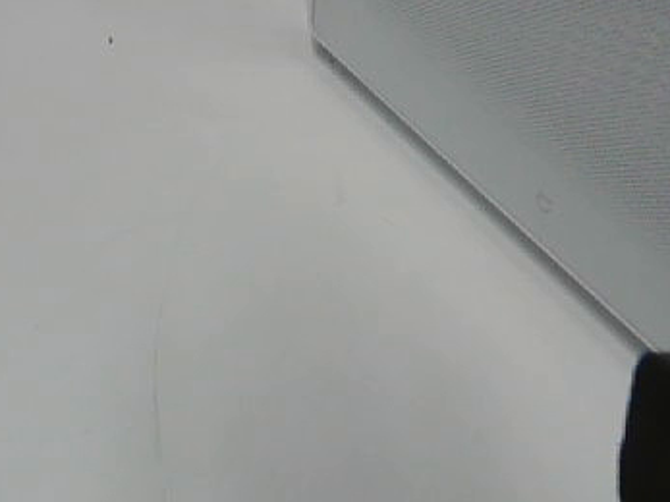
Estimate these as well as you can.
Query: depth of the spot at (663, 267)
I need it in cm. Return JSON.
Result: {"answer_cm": 38.8}
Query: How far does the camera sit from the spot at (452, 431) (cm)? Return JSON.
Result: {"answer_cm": 39.8}
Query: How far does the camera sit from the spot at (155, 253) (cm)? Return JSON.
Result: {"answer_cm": 44.8}
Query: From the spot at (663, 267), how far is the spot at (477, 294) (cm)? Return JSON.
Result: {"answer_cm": 8.5}
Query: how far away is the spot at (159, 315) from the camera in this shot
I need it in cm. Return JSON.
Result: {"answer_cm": 42.5}
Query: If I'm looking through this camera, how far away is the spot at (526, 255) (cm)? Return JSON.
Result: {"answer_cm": 46.0}
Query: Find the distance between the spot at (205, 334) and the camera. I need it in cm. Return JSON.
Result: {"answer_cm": 42.1}
